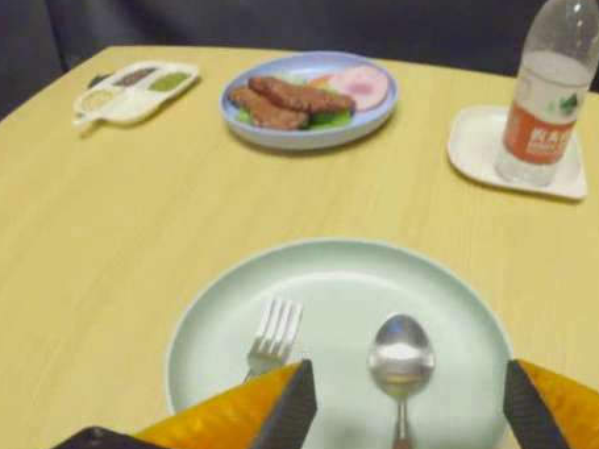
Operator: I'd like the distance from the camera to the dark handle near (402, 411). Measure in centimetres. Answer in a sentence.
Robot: The z-distance from the camera to the dark handle near (402, 411) is 21.7 centimetres.
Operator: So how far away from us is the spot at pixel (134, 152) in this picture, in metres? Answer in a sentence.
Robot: The spot at pixel (134, 152) lies at roughly 0.443 metres from the camera.
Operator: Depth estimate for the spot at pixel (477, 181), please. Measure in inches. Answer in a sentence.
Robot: The distance between the lens and the spot at pixel (477, 181) is 14.3 inches.
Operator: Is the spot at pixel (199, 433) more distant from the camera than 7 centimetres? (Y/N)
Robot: Y
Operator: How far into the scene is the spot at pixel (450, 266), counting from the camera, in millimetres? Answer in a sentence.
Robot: In this image, the depth of the spot at pixel (450, 266) is roughly 297 millimetres.
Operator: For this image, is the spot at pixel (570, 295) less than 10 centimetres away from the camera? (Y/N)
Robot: N
